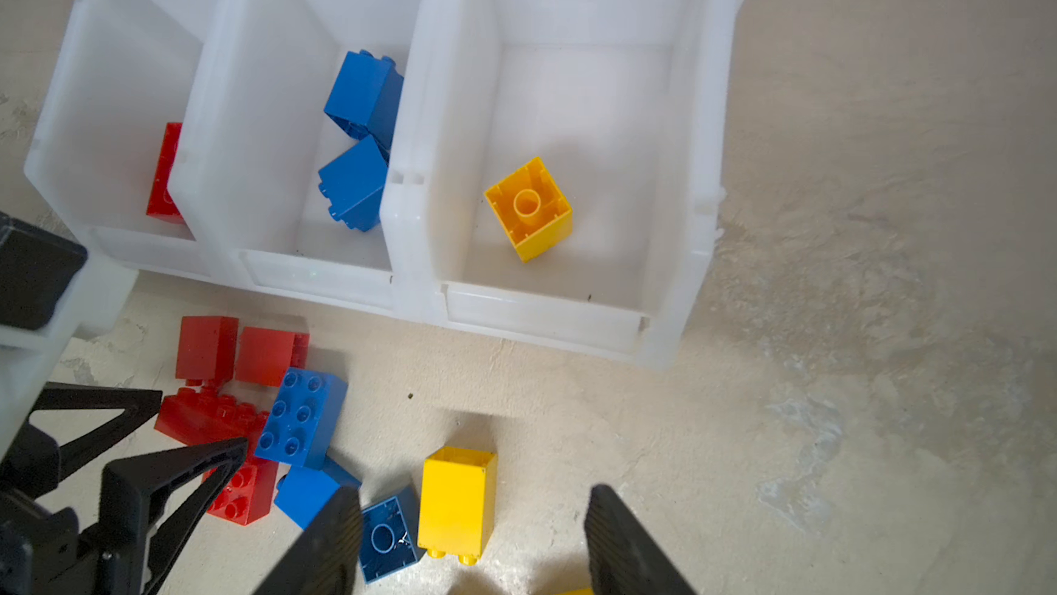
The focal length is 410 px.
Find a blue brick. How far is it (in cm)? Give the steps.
Position in the image: (308, 403)
Edges: (271, 408), (334, 428)
Span in the image = √((334 − 271)² + (428 − 408)²) = 66 px
True span ≈ 3.8 cm
Depth = focal length × true span / span in the image = 410 × 3.8 / 66 = 23.6 cm
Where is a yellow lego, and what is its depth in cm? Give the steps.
Position in the image: (527, 201)
Edges: (503, 228), (560, 191)
Span in the image = √((560 − 503)² + (228 − 191)²) = 68 px
True span ≈ 3.2 cm
Depth = focal length × true span / span in the image = 410 × 3.2 / 68 = 19.3 cm
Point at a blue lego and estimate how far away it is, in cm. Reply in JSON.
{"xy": [389, 550], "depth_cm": 21.6}
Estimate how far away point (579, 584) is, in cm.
20.9
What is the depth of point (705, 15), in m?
0.159
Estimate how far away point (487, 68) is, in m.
0.231
